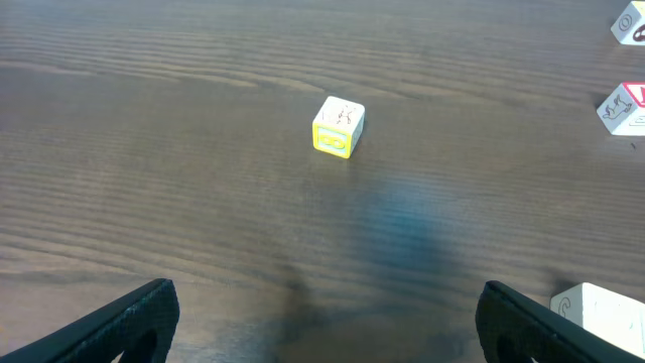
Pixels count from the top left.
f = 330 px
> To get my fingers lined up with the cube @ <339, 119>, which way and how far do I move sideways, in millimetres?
11 mm right.
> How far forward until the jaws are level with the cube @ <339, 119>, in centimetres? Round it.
16 cm.
